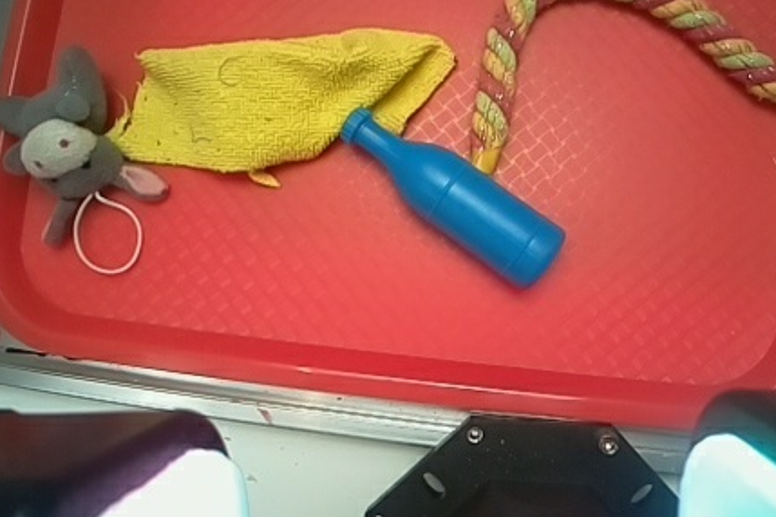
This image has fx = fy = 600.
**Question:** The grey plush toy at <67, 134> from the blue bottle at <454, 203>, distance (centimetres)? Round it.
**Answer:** 18

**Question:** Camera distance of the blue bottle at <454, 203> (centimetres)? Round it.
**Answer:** 27

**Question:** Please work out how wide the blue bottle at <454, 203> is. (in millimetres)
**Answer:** 31

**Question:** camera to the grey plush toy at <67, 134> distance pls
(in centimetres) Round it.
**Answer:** 27

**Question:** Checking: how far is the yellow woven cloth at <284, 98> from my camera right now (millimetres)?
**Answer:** 273

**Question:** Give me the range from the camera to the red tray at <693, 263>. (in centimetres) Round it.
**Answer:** 29

